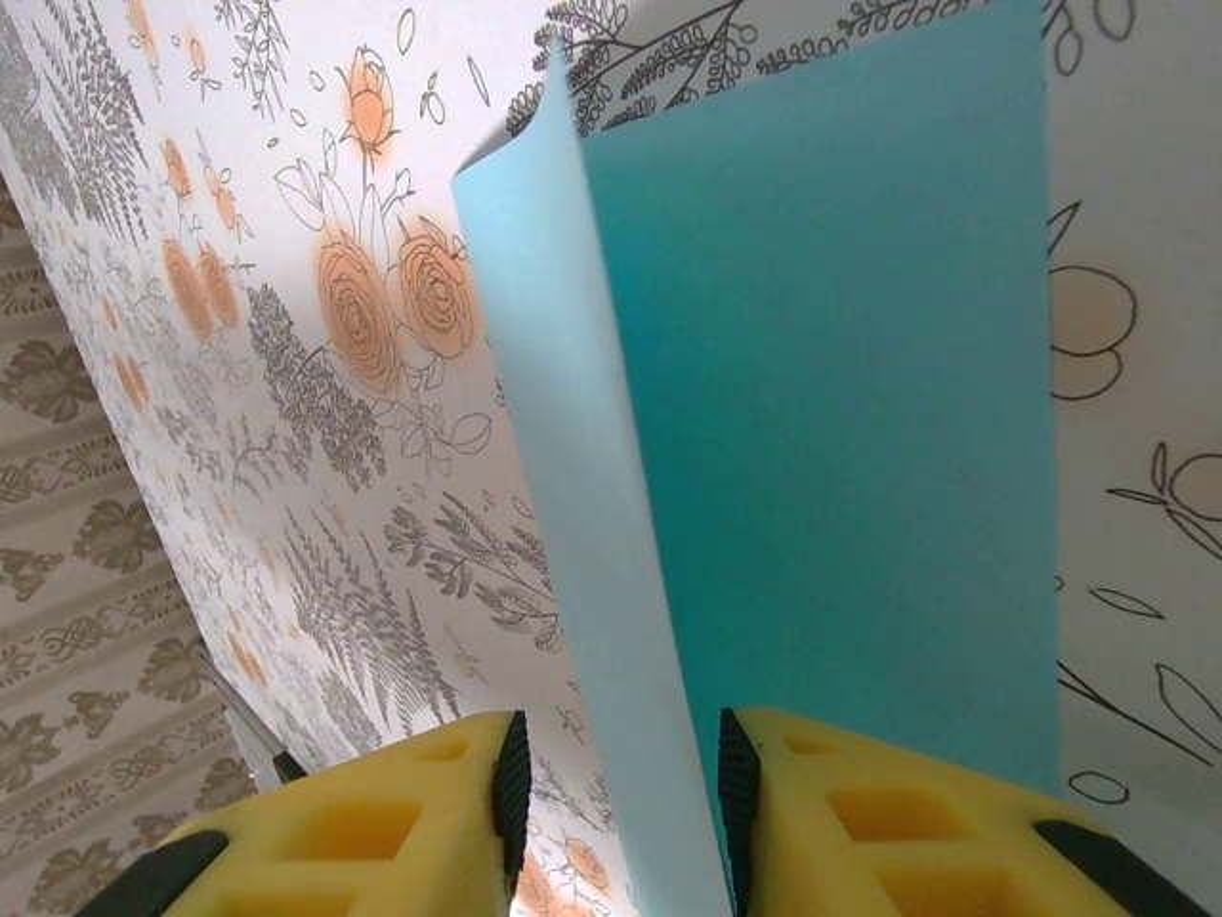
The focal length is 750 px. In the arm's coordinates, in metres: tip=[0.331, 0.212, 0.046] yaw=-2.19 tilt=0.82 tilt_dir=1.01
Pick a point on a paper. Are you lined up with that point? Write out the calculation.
Paper: at (821, 237)
Going straight down, the gripper lands at: (789, 614)
Error right in the image ≈ -0.001 m
Error up in the image ≈ 0.057 m
Image right, in the arm's axes = (cos(yaw), sin(yaw)) = (cos(-2.19), sin(-2.19)) = (-0.580, -0.814)
Image up, in the arm's axes = (-sin(yaw), cos(yaw)) = (0.814, -0.580)
Move = error right * image right + error up * image up = -0.001 * (-0.580, -0.814) + 0.057 * (0.814, -0.580) = (0.047, -0.032) m
Goal = tip + move = (0.331, 0.212) + (0.047, -0.032) = (0.378, 0.180) m
Length of the move = sqrt(0.047^2 + (-0.032)^2) = 0.057 m
Lined up (within 0.02 m)? 0.057 >= 0.02, so no
